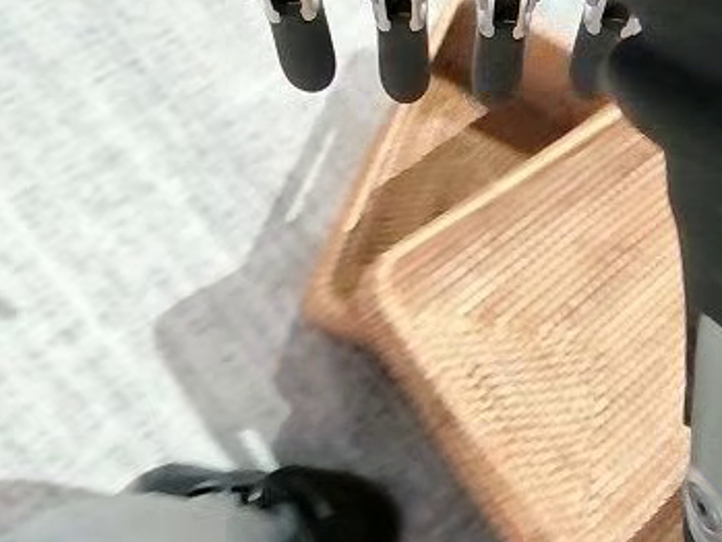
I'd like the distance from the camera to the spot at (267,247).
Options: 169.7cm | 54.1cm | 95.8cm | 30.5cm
54.1cm
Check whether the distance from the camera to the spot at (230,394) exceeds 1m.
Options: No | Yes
No
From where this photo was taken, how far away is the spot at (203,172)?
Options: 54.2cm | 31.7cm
54.2cm
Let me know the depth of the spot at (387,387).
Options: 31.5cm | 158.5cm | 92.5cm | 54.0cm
54.0cm
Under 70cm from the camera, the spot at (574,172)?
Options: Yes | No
Yes
